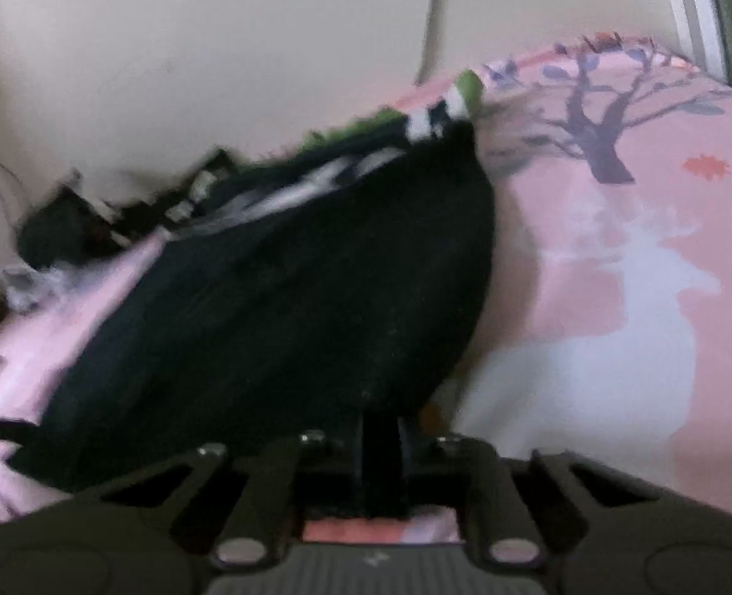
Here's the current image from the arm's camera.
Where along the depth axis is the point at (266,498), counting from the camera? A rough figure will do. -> About 7 centimeters.
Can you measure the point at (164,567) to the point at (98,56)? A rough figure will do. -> About 89 centimeters.
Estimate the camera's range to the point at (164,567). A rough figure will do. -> About 5 centimeters.
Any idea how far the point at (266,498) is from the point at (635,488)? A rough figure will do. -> About 6 centimeters.
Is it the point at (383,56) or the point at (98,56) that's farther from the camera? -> The point at (98,56).
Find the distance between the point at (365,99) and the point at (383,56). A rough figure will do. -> About 7 centimeters.
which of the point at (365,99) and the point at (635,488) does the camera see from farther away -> The point at (365,99).
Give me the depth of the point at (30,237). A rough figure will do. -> About 62 centimeters.
